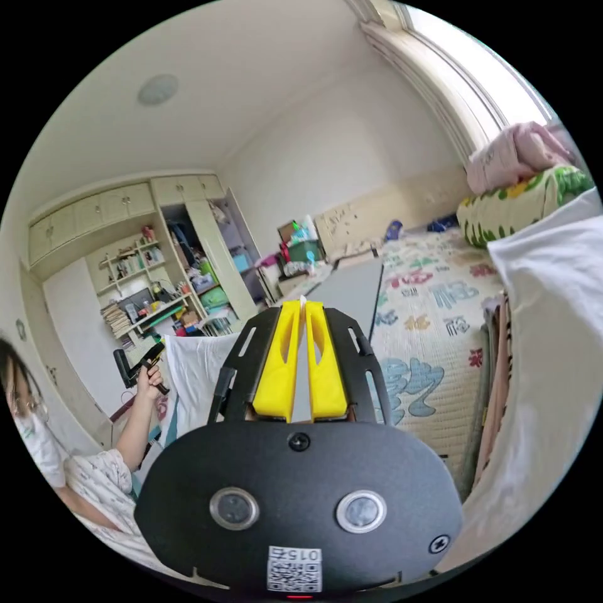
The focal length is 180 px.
the point at (220, 242) z distance from camera:
11.1ft
the point at (409, 223) z distance from camera:
7.2ft
the point at (302, 227) z distance from camera:
9.6ft
the point at (318, 251) z distance from camera:
9.8ft
the point at (165, 180) z distance from camera:
7.7ft
